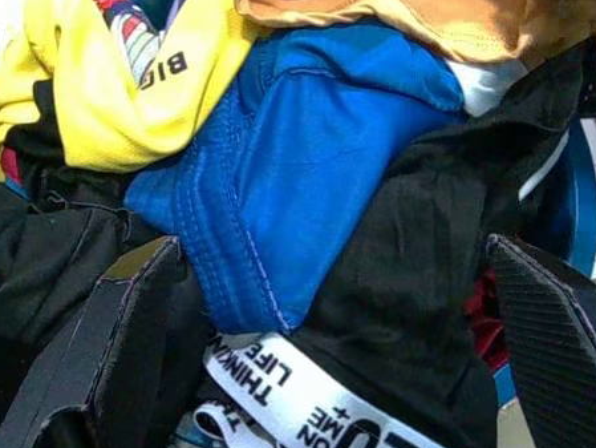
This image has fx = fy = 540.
lens-to-point 183,440 distance - 0.240 metres.
closest between the blue basket at 572,204 and point 294,92 - Point 294,92.
measured distance the blue basket at 572,204 to point 319,158 - 0.145 metres.
depth at point 181,99 - 0.240 metres.
point 256,333 depth from viewpoint - 0.231 metres.
depth of point 31,200 - 0.253 metres.
measured depth of point 258,161 - 0.234 metres.
point 319,158 camera range - 0.231 metres.
